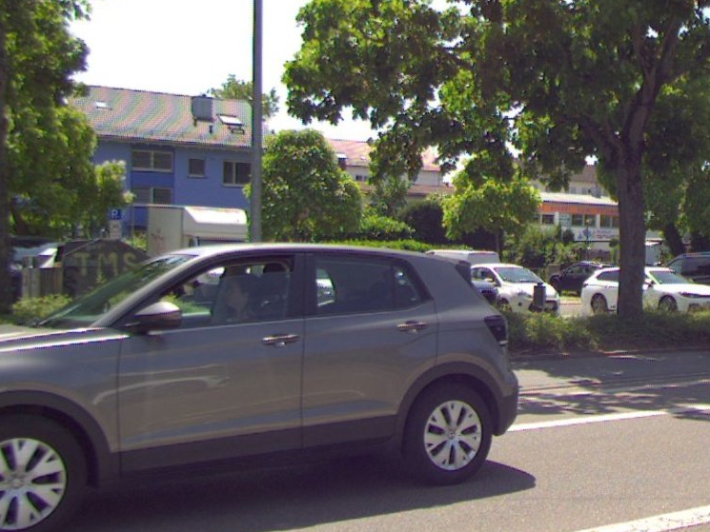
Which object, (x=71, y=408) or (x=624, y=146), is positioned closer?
(x=71, y=408)

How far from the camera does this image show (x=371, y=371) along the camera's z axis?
5971mm

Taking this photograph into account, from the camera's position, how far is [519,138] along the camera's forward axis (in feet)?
60.4

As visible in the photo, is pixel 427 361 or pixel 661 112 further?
pixel 661 112

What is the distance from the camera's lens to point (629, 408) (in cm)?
903

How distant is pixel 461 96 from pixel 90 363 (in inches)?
545

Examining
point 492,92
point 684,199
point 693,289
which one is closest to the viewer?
point 492,92

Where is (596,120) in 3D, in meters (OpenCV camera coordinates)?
(4.12, -2.41, 15.65)

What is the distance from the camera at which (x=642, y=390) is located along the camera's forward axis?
10445 mm

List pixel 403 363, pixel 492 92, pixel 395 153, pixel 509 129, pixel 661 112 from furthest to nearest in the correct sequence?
1. pixel 395 153
2. pixel 509 129
3. pixel 492 92
4. pixel 661 112
5. pixel 403 363

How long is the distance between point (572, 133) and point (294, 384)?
1294 centimetres

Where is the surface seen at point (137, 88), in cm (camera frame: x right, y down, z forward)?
(-1187, -957, 5557)

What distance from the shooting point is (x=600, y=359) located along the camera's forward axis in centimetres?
1335

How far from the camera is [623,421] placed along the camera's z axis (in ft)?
27.2

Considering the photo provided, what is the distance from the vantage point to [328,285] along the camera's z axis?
294 inches

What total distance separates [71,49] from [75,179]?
2107 centimetres

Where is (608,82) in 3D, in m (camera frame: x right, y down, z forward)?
(3.90, -2.73, 14.05)

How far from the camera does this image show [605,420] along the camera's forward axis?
27.4 feet

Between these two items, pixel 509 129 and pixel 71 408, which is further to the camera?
pixel 509 129

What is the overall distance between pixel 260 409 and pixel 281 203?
33175 mm

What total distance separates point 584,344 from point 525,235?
41.1m

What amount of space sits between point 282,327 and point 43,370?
129 centimetres

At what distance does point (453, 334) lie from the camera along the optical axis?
6186 millimetres
